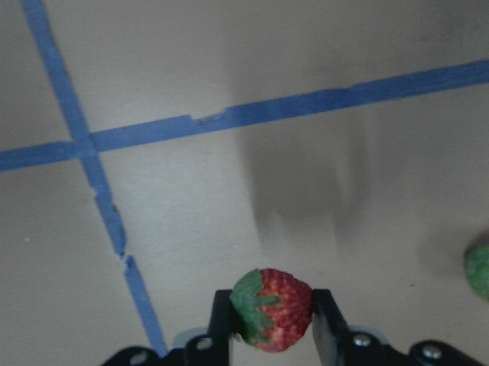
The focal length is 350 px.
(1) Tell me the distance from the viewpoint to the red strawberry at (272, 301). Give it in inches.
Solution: about 5.2 inches
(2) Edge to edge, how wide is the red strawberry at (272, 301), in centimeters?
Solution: about 3.2 centimeters
